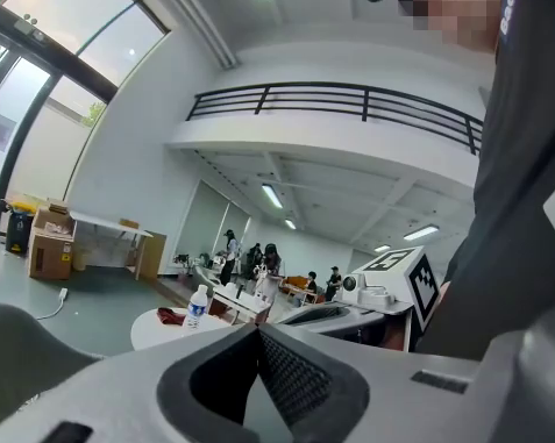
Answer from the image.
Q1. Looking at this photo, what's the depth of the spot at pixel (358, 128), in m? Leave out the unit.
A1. 1.76

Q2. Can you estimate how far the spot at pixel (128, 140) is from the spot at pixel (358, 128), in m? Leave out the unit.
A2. 3.13

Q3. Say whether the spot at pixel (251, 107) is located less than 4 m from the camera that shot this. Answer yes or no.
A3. yes

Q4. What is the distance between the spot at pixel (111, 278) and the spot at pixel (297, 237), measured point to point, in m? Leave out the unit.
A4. 4.81

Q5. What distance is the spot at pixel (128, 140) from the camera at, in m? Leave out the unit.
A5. 2.02

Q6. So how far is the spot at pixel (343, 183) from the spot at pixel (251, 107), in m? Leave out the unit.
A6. 1.88

